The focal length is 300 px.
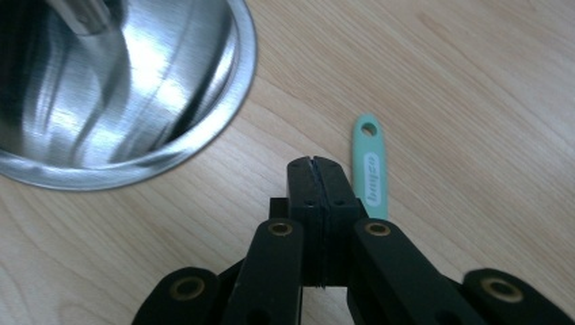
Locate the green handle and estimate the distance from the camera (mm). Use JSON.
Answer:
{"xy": [369, 165], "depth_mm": 133}

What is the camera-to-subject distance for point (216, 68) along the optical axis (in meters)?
0.148

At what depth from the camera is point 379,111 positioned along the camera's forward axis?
149 millimetres

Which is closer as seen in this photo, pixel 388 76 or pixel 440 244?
pixel 440 244

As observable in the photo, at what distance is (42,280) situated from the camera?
0.113 metres

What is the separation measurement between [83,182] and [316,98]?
0.368 feet

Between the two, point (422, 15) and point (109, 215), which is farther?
point (422, 15)

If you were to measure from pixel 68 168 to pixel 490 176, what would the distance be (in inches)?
7.61

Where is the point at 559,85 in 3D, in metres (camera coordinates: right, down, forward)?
(0.151, -0.042, 0.163)

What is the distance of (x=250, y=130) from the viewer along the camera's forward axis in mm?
140

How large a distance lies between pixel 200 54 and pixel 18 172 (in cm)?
9.4

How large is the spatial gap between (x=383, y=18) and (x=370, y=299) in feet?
0.521

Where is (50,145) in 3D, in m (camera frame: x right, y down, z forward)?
(-0.104, -0.007, 0.129)

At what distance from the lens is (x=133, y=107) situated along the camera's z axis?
138mm

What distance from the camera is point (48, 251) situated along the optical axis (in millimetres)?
117

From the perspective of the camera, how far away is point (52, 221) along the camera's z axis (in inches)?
4.73

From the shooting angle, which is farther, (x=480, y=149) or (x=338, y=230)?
(x=480, y=149)

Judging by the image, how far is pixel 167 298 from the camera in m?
0.052
